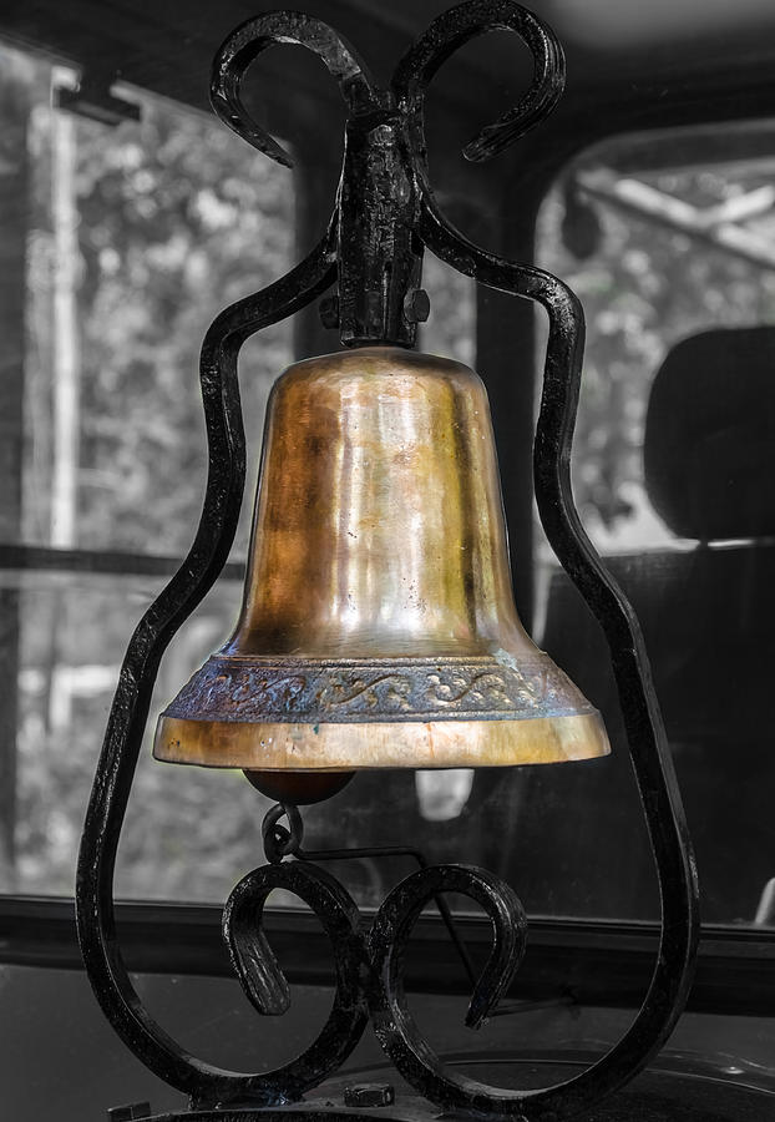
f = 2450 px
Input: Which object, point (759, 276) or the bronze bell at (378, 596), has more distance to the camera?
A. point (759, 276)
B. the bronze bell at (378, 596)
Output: A
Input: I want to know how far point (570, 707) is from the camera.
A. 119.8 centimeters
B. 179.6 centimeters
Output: A
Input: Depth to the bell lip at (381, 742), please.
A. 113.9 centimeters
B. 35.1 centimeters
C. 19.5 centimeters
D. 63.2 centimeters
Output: A
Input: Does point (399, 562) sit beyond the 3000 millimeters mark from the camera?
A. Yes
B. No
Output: B
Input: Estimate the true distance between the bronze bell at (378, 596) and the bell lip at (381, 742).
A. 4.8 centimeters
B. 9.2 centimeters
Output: B
